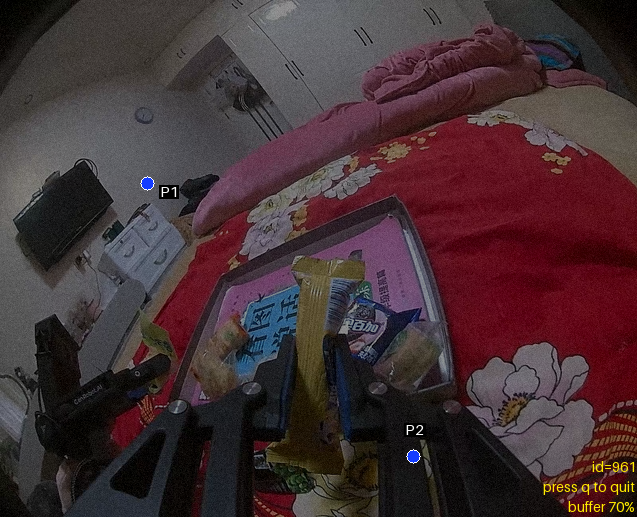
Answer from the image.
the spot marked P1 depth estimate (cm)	174
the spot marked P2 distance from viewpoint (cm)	5
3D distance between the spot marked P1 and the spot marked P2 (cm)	250
